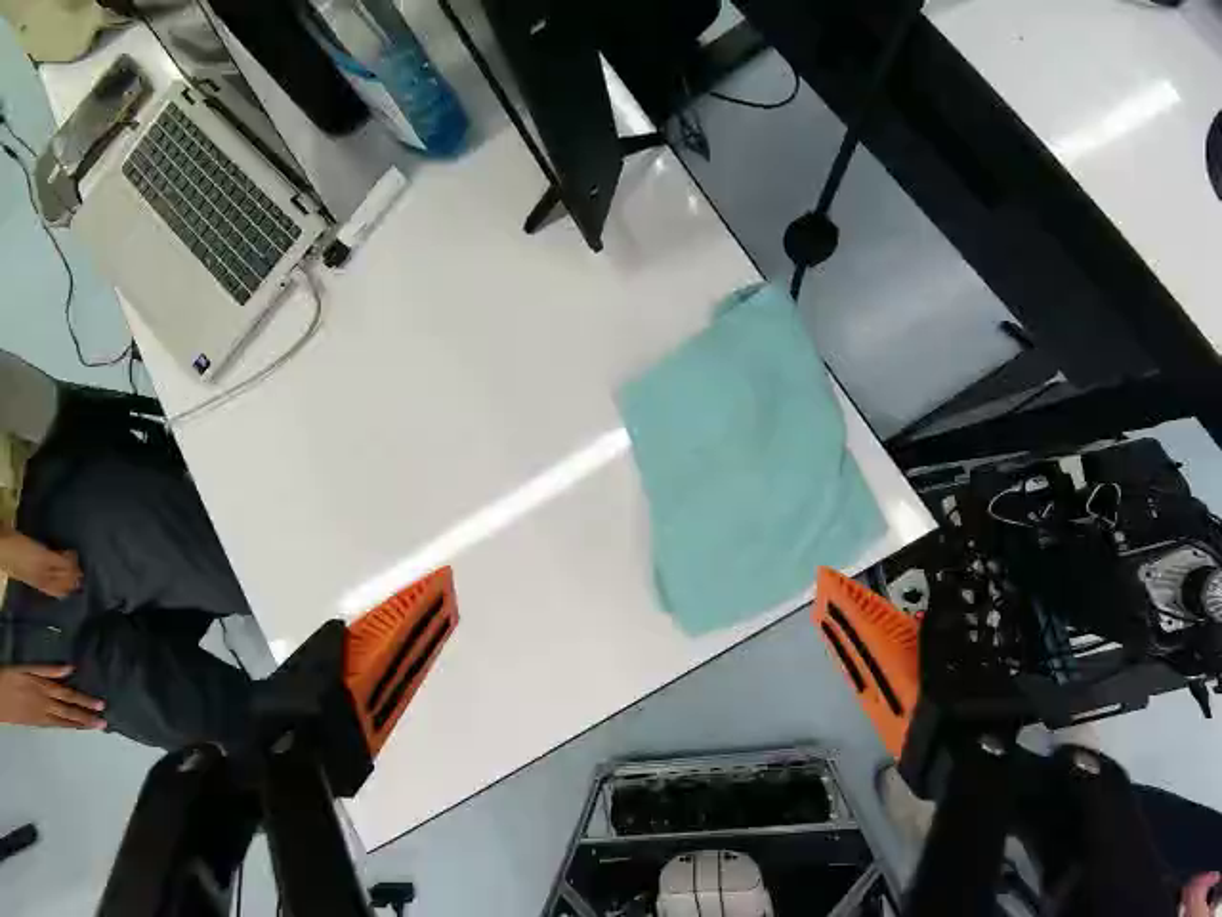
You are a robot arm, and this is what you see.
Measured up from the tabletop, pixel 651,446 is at 16 millimetres.
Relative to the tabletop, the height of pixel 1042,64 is 167 millimetres.
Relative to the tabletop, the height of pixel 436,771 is 0 millimetres.
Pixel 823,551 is 18 millimetres above the tabletop.
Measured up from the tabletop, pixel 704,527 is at 28 millimetres.
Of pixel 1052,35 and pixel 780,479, pixel 1052,35 is higher.
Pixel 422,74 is 73 millimetres above the tabletop.
